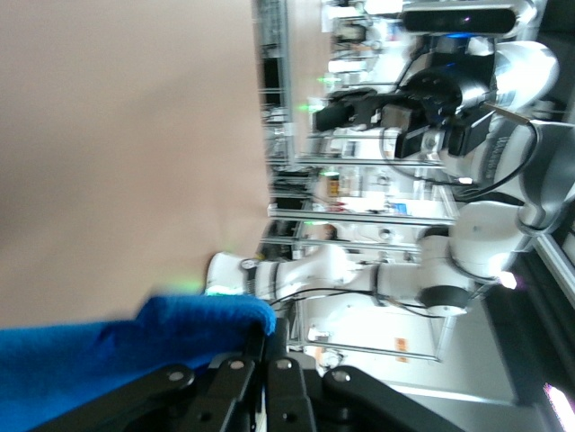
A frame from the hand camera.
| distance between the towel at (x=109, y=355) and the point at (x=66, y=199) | 0.442 m |
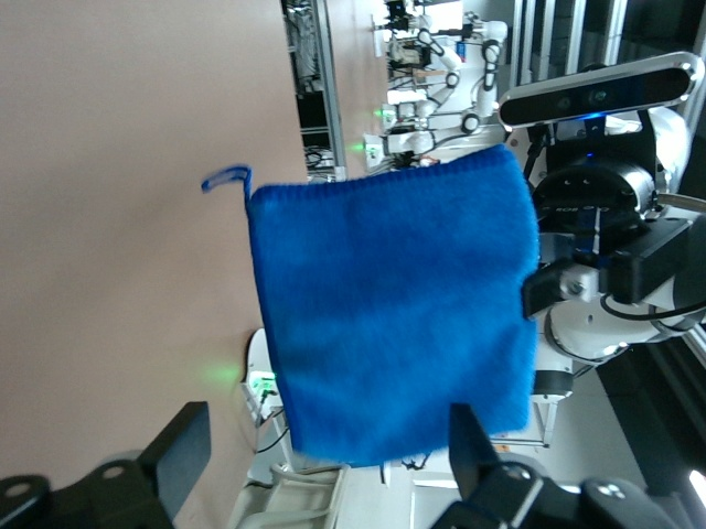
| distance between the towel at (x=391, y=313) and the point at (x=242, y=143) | 0.854 m |
